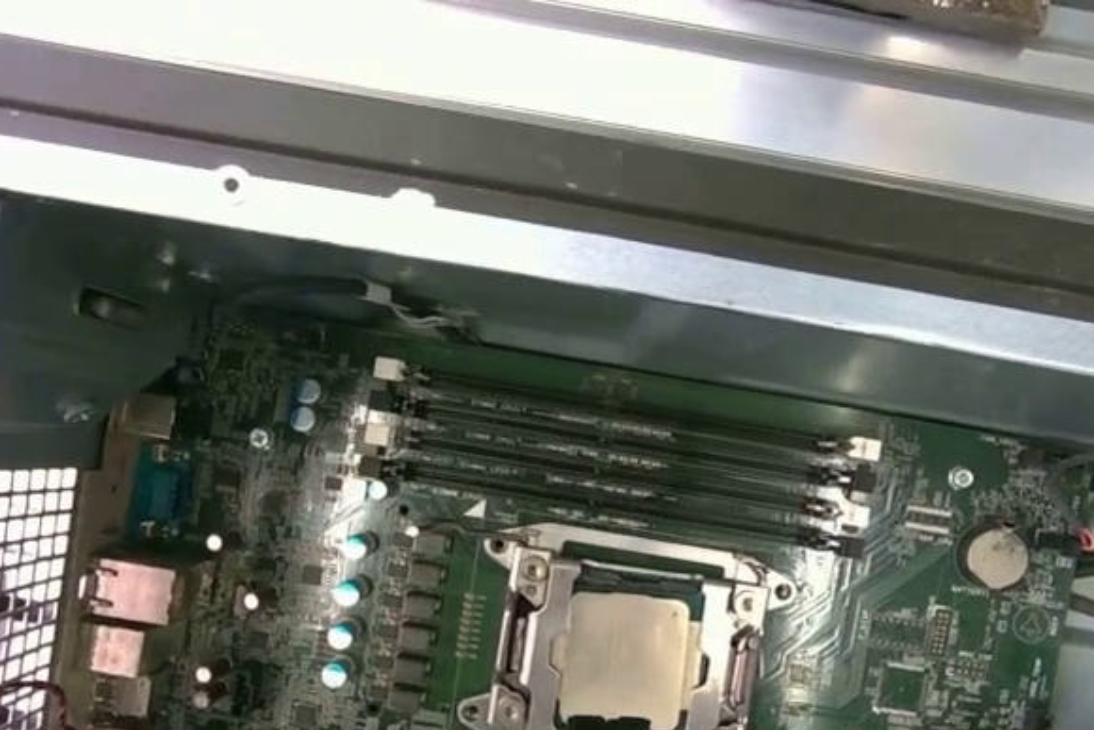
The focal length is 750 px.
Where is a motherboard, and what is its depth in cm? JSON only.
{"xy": [463, 546], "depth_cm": 24.4}
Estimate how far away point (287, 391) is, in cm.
24.2
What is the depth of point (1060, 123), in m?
0.266
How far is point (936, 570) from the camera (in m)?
0.245
